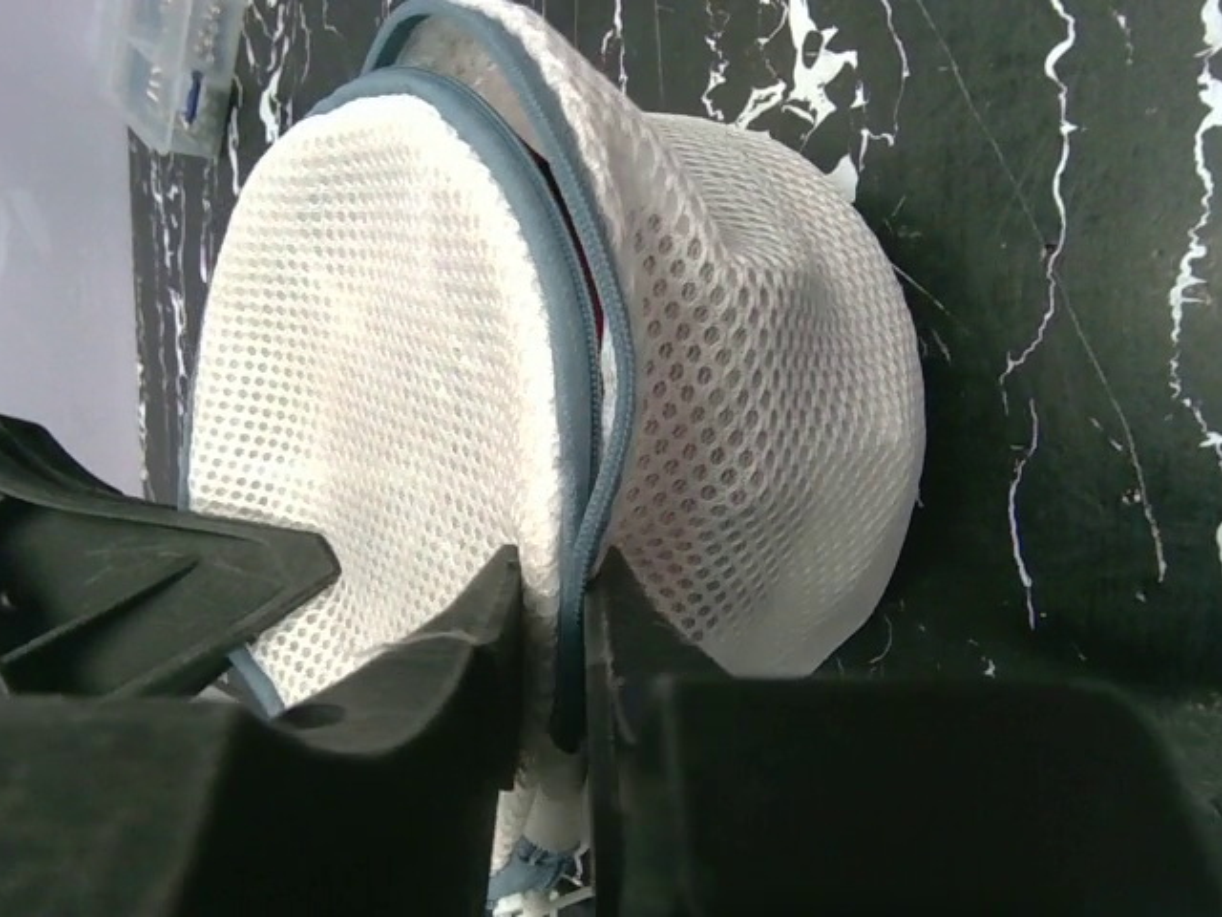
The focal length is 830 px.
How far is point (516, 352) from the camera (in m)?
0.12
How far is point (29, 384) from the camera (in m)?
0.62
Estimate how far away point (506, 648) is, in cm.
10.7
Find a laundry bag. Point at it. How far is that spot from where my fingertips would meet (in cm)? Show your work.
Where the fingertips would meet: at (553, 565), depth ≈ 14.9 cm
Laundry bag: at (558, 348), depth ≈ 11.7 cm
Ahead = object depth − fingertip depth = 11.7 − 14.9 = -3.2 cm
Right of the fingertips ≈ 0.2 cm
Down from the fingertips ≈ -3.4 cm
Straight-line distance = √(ahead² + right² + down²) = √((-3.2)² + 0.2² + (-3.4)²) = 4.7 cm
